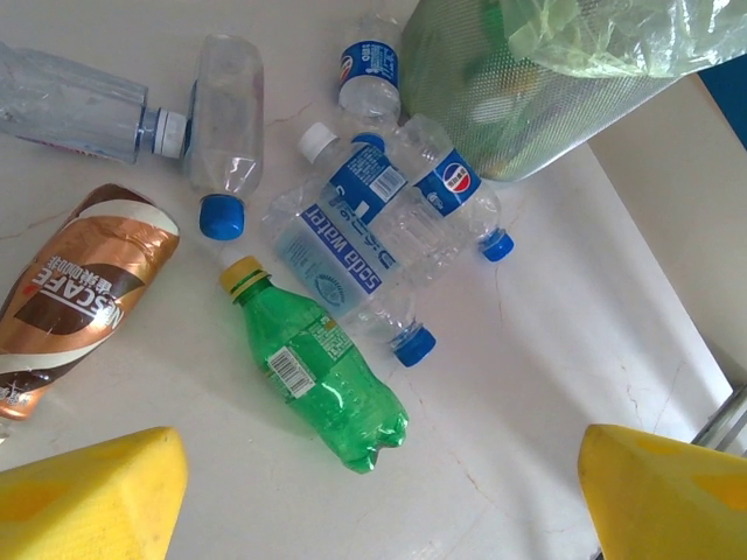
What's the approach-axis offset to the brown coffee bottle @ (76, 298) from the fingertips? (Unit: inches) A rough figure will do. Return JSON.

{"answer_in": 6}

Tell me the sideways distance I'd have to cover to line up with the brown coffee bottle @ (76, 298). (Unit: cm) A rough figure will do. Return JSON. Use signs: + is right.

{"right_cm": -16}

